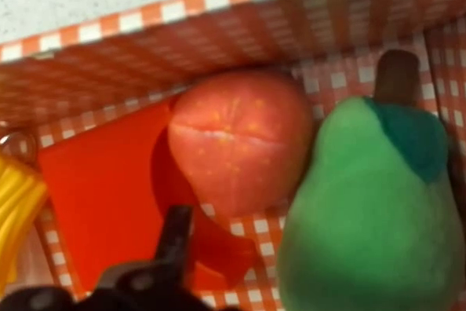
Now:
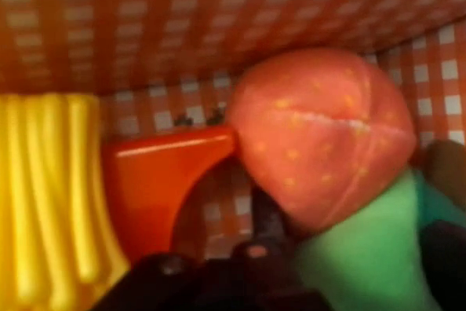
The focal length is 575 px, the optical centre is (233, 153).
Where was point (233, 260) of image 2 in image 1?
on the gripper
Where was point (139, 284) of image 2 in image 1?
on the gripper
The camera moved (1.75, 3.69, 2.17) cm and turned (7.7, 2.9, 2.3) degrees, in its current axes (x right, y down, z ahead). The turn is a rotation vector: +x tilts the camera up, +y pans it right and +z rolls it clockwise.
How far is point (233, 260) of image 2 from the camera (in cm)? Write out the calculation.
Same point in image 1: it moves with the camera, so can't triangulate
Depth by eye ≈ 12.5 cm
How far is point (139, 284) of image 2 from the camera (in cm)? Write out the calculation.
Same point in image 1: it moves with the camera, so can't triangulate
Depth by eye ≈ 11.2 cm
